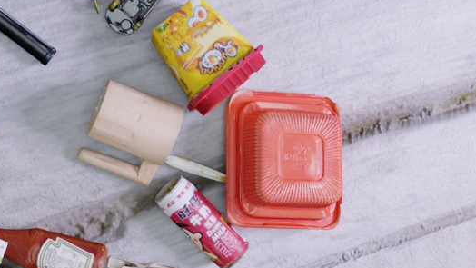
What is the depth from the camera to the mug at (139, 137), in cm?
108.4
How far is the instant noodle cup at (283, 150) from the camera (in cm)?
110.1
